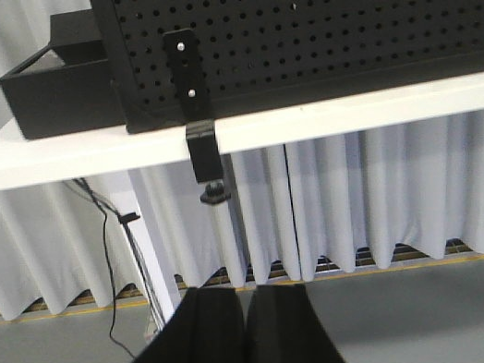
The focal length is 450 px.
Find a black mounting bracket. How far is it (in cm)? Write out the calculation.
Location: (185, 65)
Endpoints: (178, 31), (216, 204)
Apparent size = sqrt((216 - 178)^2 + (204 - 31)^2) = 177 px
Actual size ≈ 18.6 cm
Distance from the camera = focal length * actual size / apparent size = 450 * 18.6 / 177 = 47.3 cm
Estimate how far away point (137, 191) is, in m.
0.82
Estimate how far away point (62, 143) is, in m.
0.52
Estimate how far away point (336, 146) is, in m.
1.24
